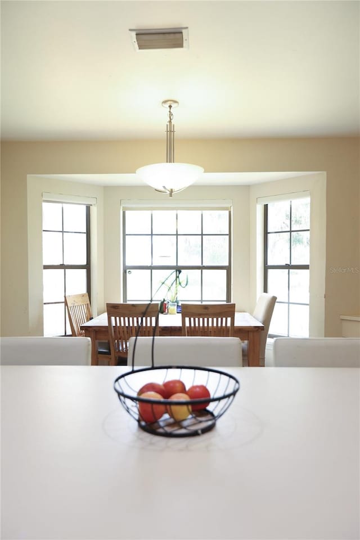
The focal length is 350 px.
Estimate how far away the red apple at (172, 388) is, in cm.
96.0
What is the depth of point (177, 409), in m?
0.893
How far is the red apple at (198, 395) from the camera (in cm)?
94.5
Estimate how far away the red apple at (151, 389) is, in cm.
94.6
